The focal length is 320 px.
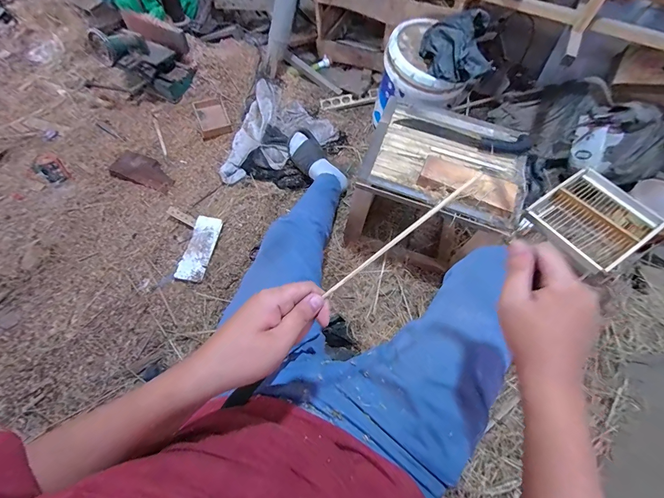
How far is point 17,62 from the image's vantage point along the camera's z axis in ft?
4.722

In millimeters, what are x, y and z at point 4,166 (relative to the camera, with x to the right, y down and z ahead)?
(-1196, -299, 1174)

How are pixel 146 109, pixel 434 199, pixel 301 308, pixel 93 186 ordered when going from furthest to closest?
pixel 146 109 → pixel 93 186 → pixel 434 199 → pixel 301 308

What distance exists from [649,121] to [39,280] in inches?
80.31

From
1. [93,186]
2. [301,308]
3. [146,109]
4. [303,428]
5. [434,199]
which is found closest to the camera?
[301,308]

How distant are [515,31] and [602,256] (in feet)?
4.062

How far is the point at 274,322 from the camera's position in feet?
0.975

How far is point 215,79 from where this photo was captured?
4.412ft

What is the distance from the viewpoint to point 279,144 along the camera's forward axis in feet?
4.095

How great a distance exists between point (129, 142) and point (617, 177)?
1.835 meters

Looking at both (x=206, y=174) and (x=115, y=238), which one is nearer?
(x=115, y=238)

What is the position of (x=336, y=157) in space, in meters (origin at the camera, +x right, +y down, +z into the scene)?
(0.017, -0.368, 1.299)

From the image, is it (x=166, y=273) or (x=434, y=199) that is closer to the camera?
(x=434, y=199)

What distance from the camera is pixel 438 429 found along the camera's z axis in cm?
40.8

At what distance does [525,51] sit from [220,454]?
191.0cm

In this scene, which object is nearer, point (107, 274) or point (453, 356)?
point (453, 356)

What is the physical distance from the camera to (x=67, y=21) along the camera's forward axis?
1.556 m

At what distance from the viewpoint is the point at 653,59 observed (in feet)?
3.927

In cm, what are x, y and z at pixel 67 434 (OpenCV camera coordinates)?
(-25.6, 17.9, 31.0)

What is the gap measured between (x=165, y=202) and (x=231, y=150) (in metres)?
0.303

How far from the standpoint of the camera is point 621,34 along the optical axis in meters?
1.209

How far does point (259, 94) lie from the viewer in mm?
1290

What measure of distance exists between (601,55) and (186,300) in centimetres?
186.1
